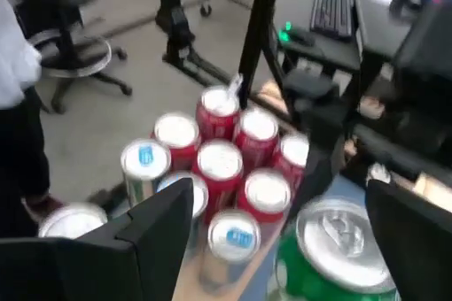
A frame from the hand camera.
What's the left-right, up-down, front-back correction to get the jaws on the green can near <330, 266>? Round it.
Reaching the green can near <330, 266> means the fingers travel 2 cm right, 3 cm down and 0 cm back.
